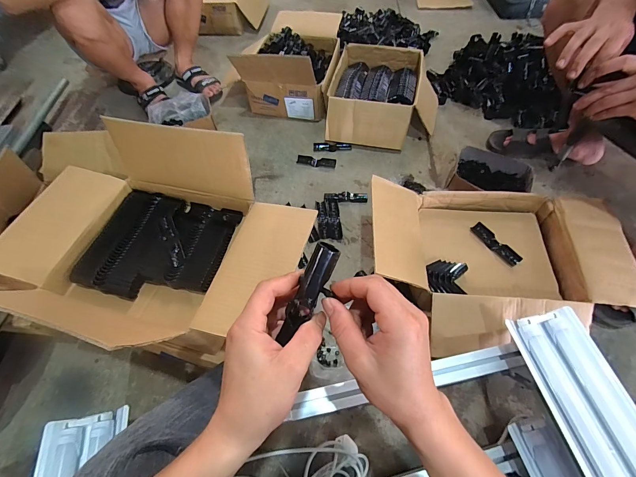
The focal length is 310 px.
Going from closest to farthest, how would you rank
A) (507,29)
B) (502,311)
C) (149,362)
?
(502,311) → (149,362) → (507,29)

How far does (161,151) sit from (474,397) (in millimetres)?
824

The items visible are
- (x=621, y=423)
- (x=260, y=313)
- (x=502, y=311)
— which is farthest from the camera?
(x=502, y=311)

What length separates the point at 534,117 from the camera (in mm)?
1090

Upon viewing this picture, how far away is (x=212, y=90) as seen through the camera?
1.21m

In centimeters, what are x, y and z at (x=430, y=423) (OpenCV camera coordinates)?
(8.9, 14.6, 24.6)

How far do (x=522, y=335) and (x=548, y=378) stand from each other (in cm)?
6.9

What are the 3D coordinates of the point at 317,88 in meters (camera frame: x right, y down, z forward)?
(-0.001, -0.506, 1.052)

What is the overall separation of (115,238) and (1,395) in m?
0.47

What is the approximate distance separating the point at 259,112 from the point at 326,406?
3.341 ft

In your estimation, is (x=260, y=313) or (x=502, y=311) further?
(x=502, y=311)

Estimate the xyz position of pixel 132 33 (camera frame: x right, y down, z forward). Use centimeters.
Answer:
(-66.3, -73.0, 111.3)

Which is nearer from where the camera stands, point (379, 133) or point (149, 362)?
point (149, 362)

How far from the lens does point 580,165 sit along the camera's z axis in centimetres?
100.5

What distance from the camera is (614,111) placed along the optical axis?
0.55 metres

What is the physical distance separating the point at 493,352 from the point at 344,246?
43.3 cm

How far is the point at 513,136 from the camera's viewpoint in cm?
103.9

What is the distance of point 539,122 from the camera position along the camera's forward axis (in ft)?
3.56

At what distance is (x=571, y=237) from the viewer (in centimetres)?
70.5

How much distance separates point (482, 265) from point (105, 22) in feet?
4.06

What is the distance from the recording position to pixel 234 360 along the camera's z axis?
0.24 metres

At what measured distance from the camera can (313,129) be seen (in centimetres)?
117.2

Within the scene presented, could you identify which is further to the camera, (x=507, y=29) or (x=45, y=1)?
(x=507, y=29)
